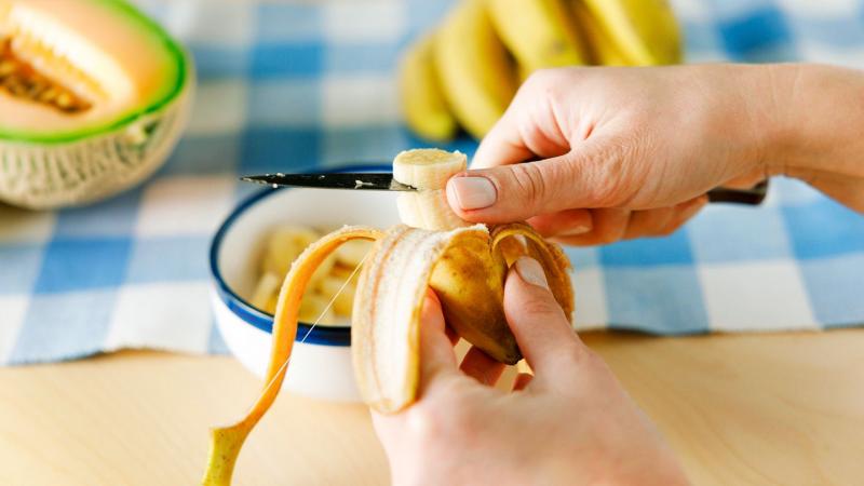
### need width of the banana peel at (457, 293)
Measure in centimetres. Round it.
9

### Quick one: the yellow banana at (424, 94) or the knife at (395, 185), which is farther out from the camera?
yellow banana

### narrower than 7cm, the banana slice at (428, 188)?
yes

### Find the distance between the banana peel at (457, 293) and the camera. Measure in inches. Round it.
23

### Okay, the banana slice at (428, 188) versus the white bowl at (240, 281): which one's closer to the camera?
banana slice

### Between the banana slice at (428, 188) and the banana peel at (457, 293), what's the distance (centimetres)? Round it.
5

